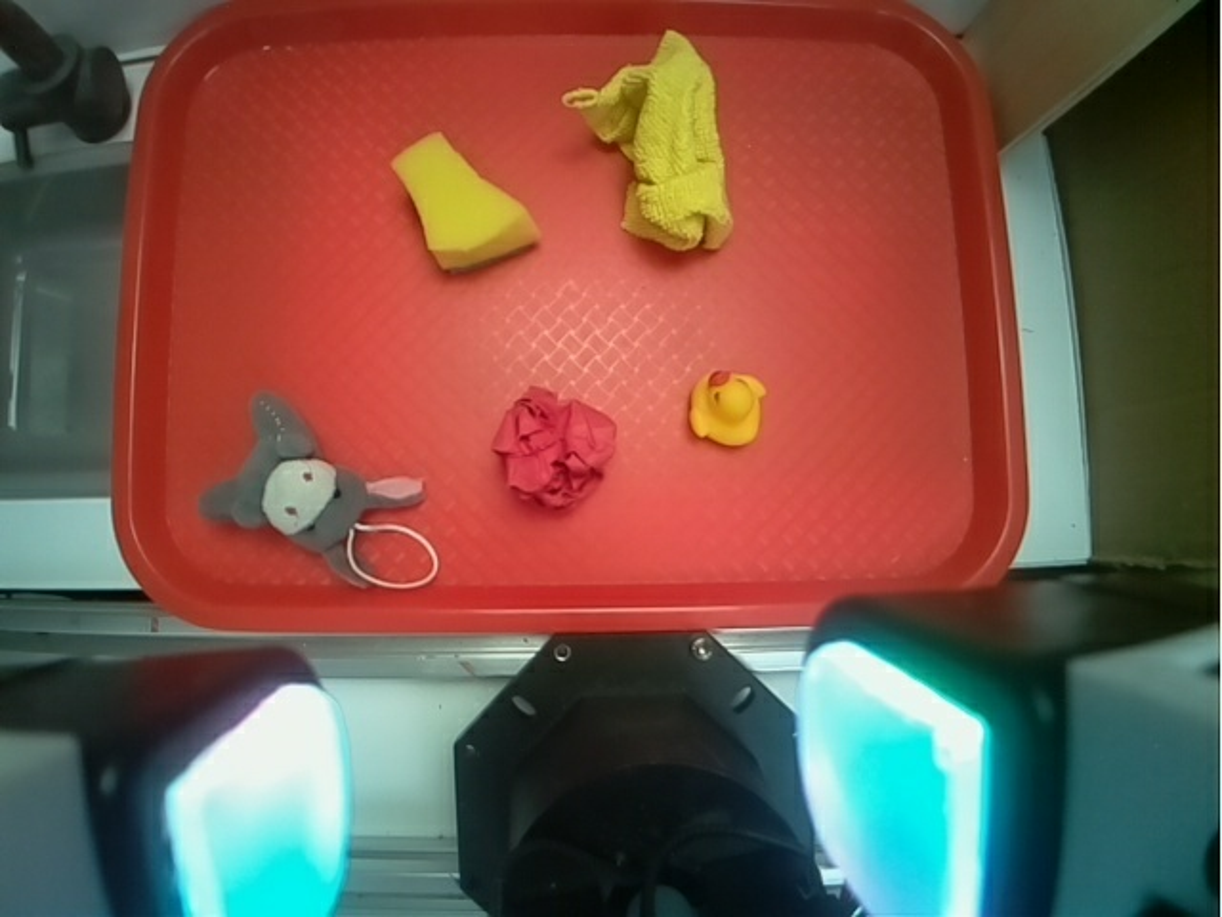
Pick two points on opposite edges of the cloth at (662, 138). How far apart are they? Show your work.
Actual span ≈ 8.7 cm
Edges: (627, 65), (715, 249)
Span in pixels = √((715 - 627)² + (249 - 65)²) = 204 px
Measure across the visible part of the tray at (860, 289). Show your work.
Actual span ≈ 41.9 cm
Edges: (121, 317), (1014, 317)
Span in pixels = 1014 - 121 = 893 px
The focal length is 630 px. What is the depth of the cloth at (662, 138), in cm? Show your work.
Distance from the camera = focal length × actual span / span in pixels = 630 × 8.7 / 204 = 26.9 cm
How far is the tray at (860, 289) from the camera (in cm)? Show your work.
Distance from the camera = focal length × actual span / span in pixels = 630 × 41.9 / 893 = 29.6 cm
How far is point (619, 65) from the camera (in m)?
0.300
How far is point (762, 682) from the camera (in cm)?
27.3
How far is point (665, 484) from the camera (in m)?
0.290
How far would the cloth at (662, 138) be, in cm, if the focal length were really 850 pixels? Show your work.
Distance from the camera = focal length × actual span / span in pixels = 850 × 8.7 / 204 = 36.2 cm
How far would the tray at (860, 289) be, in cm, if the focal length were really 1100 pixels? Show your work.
Distance from the camera = focal length × actual span / span in pixels = 1100 × 41.9 / 893 = 51.6 cm
